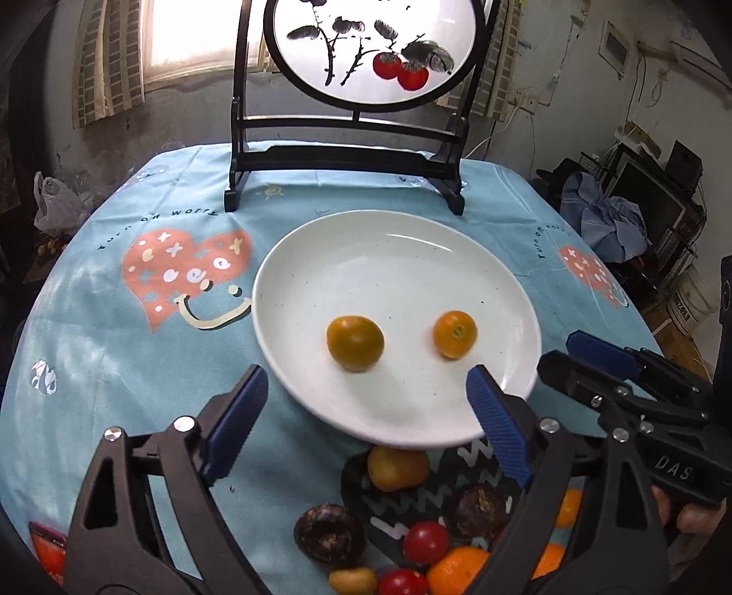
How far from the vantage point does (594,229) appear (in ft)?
2.54

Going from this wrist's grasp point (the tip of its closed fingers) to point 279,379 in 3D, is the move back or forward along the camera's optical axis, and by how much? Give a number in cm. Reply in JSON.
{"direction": "forward", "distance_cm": 3.0}

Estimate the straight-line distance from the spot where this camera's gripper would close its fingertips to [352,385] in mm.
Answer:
75

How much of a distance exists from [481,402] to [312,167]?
1.295ft

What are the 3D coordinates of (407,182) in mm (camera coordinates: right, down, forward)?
(74, -194, 476)

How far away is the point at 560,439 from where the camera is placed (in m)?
0.06

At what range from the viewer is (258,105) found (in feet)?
2.53

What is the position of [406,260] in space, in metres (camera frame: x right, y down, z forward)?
(0.044, -0.033, 0.305)

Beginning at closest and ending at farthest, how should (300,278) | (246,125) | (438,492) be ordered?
(438,492) → (300,278) → (246,125)

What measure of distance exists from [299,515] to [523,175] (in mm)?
1442

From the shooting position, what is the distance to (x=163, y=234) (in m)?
0.26

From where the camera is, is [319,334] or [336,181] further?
[336,181]

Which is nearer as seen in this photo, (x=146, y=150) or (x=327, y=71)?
(x=327, y=71)

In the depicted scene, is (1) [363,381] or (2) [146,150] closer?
(1) [363,381]

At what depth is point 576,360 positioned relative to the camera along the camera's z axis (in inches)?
4.11

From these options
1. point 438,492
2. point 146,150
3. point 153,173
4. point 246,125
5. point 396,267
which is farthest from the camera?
point 146,150

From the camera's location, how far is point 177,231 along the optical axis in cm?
27.2

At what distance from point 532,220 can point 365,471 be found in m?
0.48

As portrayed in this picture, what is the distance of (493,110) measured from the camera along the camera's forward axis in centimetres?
75.9

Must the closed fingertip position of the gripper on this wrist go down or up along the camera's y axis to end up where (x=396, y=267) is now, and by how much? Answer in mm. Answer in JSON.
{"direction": "up", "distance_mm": 58}

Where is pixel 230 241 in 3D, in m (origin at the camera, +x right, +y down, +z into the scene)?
(-0.150, -0.053, 0.282)

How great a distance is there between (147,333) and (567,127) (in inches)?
63.67

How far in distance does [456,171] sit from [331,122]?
0.691ft

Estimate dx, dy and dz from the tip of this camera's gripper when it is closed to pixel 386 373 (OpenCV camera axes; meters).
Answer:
(0.016, 0.029, 0.078)

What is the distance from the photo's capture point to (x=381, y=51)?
27.9 cm

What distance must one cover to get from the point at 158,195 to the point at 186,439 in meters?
0.42

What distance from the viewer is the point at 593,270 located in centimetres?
36.4
